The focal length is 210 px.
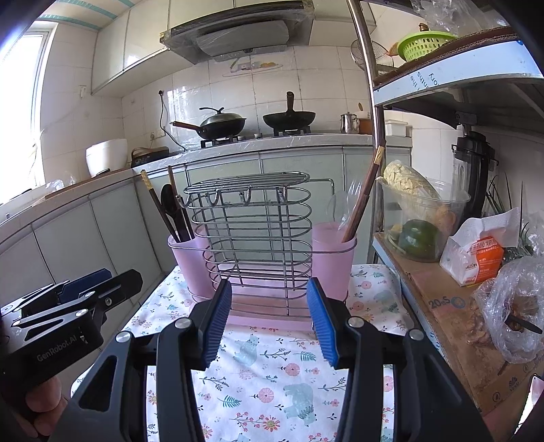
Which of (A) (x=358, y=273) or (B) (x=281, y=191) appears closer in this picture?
(B) (x=281, y=191)

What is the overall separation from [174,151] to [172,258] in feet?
2.918

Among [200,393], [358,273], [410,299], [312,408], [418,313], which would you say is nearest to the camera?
[312,408]

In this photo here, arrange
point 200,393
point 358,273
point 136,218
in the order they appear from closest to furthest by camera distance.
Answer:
point 200,393, point 358,273, point 136,218

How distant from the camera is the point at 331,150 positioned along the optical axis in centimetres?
90.6

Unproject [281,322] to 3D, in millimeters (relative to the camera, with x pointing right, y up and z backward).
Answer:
(17, -140, -299)

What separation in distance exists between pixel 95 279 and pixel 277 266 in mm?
329

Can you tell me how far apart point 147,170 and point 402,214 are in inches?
47.52

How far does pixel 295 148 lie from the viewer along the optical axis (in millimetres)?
921

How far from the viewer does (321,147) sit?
0.908m

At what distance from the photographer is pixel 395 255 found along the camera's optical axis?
1.391ft

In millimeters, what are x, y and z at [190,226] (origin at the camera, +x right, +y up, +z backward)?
(-131, 8, -328)

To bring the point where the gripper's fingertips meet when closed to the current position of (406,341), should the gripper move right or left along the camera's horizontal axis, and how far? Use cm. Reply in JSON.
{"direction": "right", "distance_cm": 5.3}

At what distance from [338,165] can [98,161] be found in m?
1.438

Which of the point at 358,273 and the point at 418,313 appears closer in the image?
the point at 418,313

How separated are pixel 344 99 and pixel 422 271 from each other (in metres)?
1.393

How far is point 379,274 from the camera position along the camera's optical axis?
386mm

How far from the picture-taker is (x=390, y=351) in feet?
0.207

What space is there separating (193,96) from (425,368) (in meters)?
1.814

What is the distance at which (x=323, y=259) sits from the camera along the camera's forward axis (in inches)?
9.79

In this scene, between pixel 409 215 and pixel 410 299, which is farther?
pixel 409 215

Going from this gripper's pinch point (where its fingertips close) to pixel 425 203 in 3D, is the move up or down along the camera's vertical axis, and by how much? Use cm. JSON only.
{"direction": "up", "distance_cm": 9.9}

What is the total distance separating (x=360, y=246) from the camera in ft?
3.598

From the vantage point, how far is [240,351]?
0.283m

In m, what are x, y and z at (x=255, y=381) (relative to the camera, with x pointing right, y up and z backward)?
(-0.021, -0.205, -0.232)

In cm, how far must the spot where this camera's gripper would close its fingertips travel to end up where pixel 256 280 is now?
26.8

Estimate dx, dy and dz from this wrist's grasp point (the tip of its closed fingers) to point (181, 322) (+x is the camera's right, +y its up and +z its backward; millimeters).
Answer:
(-39, -2, 53)
